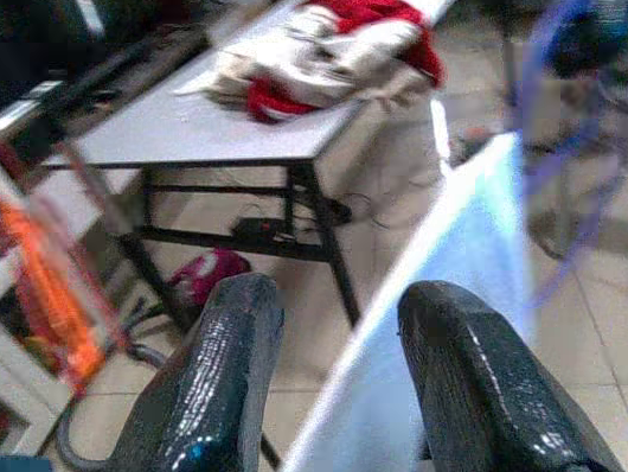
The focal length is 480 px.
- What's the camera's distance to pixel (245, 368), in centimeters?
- ~6.7 cm
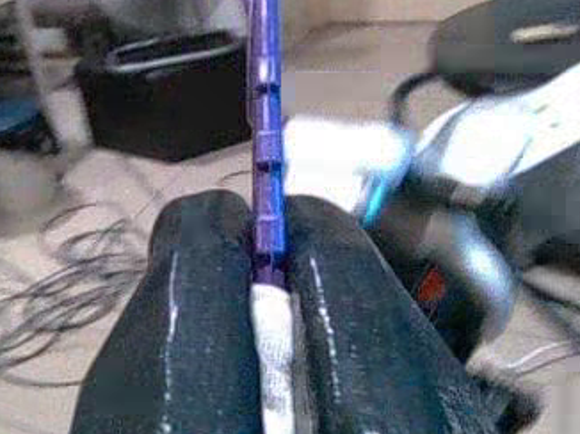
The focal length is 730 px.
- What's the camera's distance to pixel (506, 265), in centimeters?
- ~27.7 cm
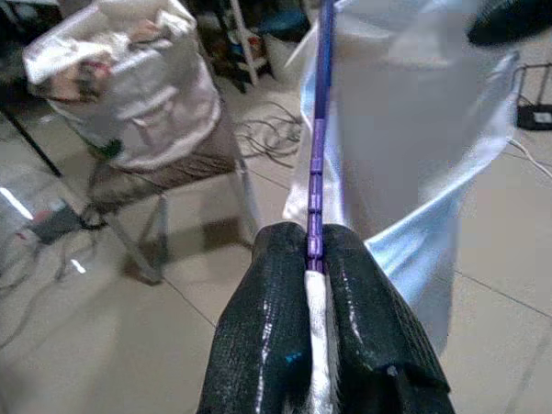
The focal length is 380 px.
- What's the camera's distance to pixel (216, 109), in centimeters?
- ~100.6 cm
